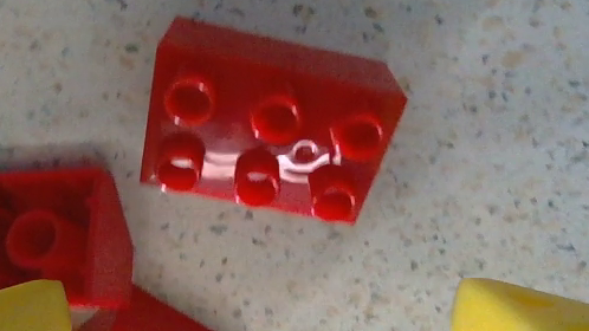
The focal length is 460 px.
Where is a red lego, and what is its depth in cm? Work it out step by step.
Position in the image: (263, 121)
Edges: (151, 98), (386, 150)
Apparent size = √((386 − 151)² + (150 − 98)²) = 241 px
Physical size ≈ 4.6 cm
Distance from the camera = focal length × physical size / apparent size = 460 × 4.6 / 241 = 8.8 cm
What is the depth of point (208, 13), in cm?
9.9
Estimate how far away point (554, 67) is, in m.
0.103
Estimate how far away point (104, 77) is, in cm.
10.7
